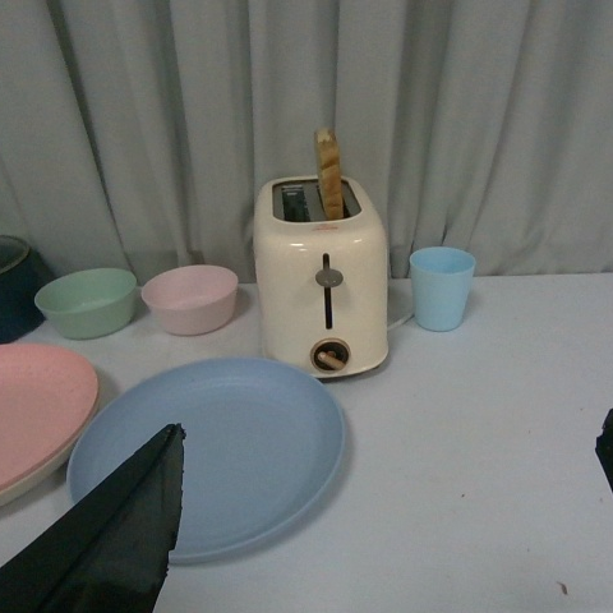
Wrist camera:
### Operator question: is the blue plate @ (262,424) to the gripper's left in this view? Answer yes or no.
yes

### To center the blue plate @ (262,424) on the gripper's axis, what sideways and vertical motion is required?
7.2 centimetres left, 26.0 centimetres down

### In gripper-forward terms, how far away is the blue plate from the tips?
28.5 centimetres

